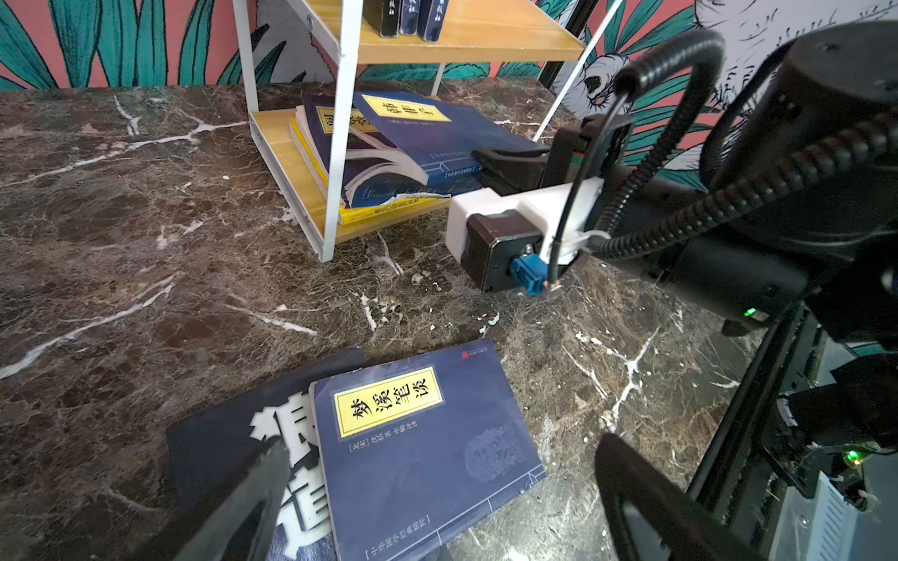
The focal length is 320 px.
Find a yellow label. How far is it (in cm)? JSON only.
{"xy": [369, 406], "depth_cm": 25.7}
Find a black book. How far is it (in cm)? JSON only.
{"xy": [388, 26], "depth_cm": 20.1}
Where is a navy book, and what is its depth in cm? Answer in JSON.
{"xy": [425, 445], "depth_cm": 26.1}
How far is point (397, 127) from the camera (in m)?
0.257
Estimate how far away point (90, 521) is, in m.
0.197
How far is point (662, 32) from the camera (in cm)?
65.5
